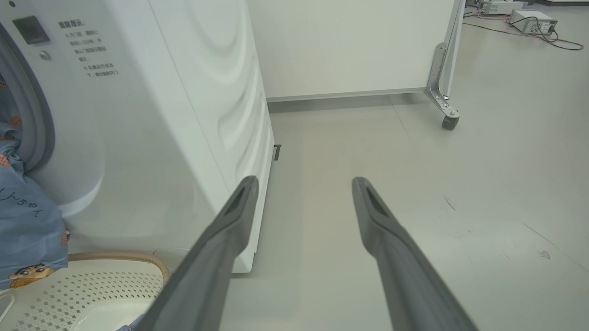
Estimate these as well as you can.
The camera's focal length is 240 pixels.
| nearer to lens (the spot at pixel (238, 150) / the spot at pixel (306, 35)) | the spot at pixel (238, 150) |
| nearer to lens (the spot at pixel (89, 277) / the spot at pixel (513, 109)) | the spot at pixel (89, 277) |
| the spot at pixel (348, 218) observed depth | 56.7 cm |
